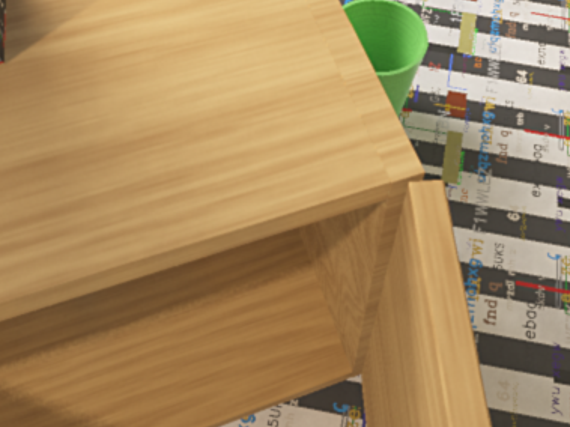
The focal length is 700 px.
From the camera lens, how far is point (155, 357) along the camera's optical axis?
1.724 ft

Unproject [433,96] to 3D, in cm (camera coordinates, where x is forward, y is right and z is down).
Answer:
(64.3, 14.0, -11.0)

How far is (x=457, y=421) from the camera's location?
0.748 feet

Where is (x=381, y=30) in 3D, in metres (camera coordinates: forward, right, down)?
(0.589, 0.083, -0.158)

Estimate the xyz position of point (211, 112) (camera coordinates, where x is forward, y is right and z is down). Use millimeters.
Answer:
(287, -30, -42)

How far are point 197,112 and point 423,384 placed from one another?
13.9 centimetres

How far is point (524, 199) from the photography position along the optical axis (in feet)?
1.937

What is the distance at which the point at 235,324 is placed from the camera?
1.753 ft

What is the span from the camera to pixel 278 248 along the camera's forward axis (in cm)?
56.1

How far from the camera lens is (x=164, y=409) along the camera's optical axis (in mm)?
508

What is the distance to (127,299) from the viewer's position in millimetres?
546

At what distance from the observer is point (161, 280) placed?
552 mm

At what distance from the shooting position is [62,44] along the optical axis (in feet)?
1.002
